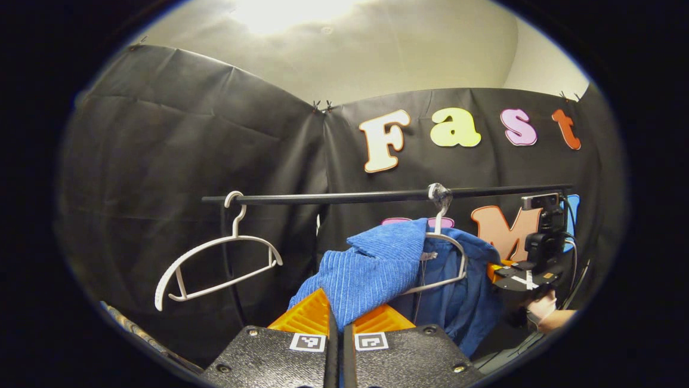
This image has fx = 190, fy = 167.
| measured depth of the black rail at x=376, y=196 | 289 millimetres |
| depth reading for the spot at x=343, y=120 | 1143 millimetres |
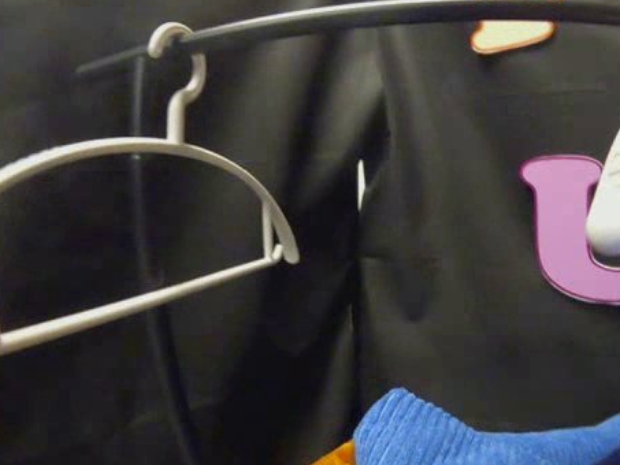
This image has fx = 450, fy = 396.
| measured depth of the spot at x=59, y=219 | 447 millimetres |
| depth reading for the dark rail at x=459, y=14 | 206 millimetres |
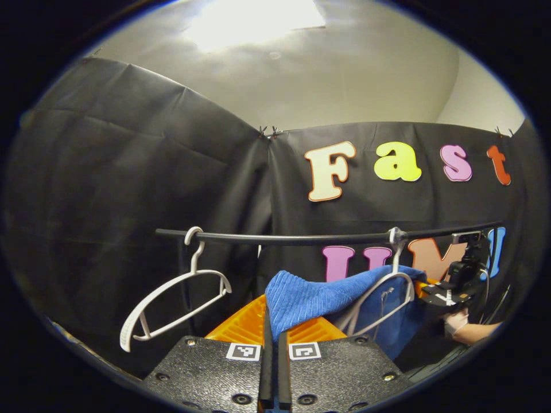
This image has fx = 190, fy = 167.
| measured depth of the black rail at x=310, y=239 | 273 millimetres |
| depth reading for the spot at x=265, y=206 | 1030 millimetres |
